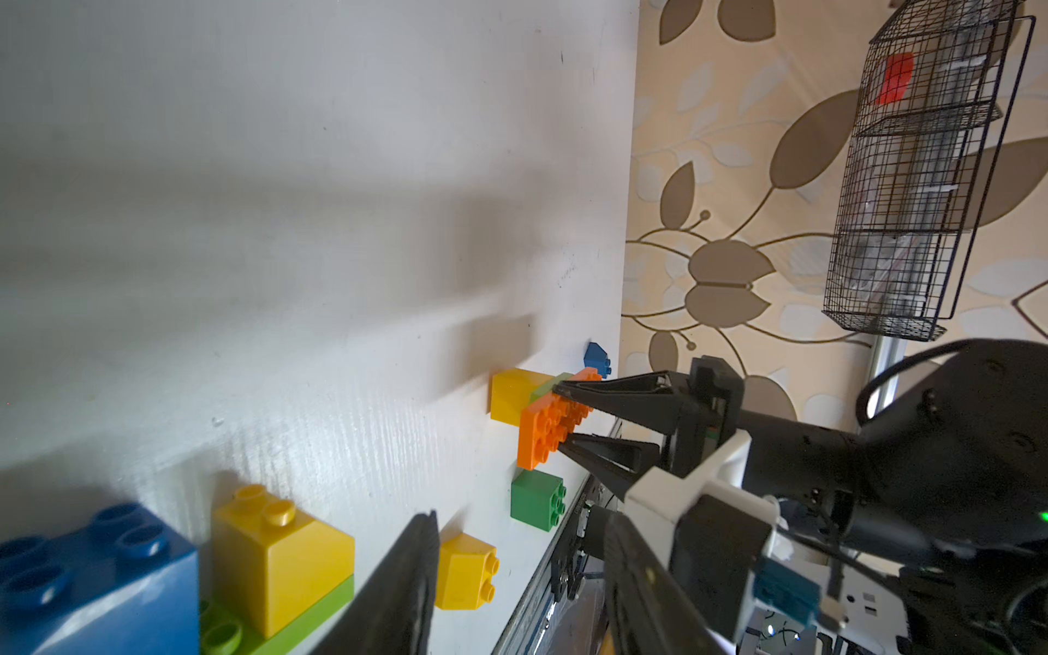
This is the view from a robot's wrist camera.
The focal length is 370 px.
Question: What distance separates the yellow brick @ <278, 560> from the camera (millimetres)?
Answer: ~108 millimetres

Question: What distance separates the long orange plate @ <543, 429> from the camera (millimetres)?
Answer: ~237 millimetres

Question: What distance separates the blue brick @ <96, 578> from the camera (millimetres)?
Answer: ~79 millimetres

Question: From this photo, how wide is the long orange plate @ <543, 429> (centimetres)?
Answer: ~4.8 centimetres

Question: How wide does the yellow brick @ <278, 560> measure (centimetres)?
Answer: ~4.3 centimetres

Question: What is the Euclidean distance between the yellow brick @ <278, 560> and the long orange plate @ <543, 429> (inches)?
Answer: ~6.1 inches

